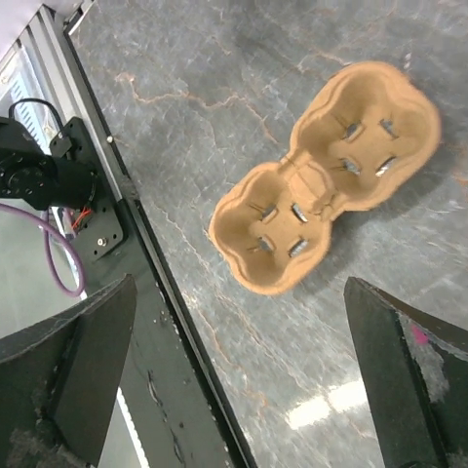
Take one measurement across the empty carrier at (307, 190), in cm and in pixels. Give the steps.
Physical span ≈ 21.0 cm
Endpoints: (230, 268), (412, 86)
Span in pixels = √((412 - 230)² + (268 - 86)²) = 257 px
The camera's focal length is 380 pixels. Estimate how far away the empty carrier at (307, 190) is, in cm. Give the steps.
Distance = focal length × physical span / span in pixels = 380 × 21.0 / 257 = 31.1 cm
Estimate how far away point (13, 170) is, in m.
0.39
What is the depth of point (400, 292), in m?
0.32
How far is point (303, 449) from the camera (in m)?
0.36
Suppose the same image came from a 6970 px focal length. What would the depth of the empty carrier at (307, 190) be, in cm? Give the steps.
Distance = focal length × physical span / span in pixels = 6970 × 21.0 / 257 = 569.5 cm
